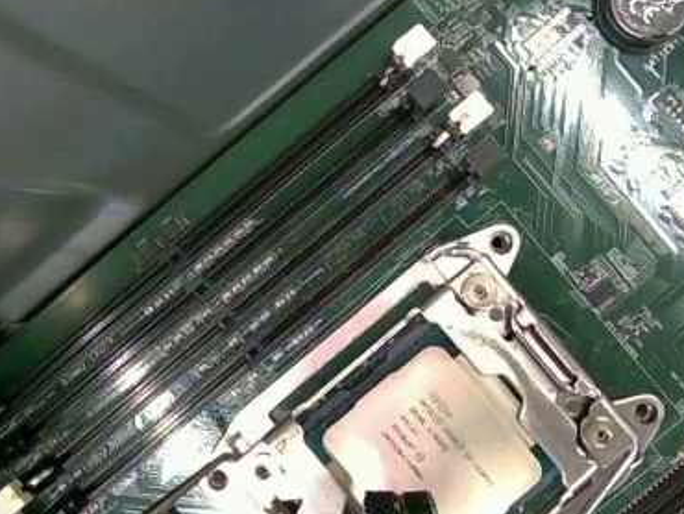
| the cpu cover at pixel (544, 374) z distance from camera | 17.9cm |
| the spot at (673, 391) z-depth | 18.4cm |
| the spot at (640, 54) observed depth | 18.1cm |
| the spot at (302, 121) depth estimate | 18.5cm |
| the spot at (488, 370) depth from viewpoint | 17.8cm |
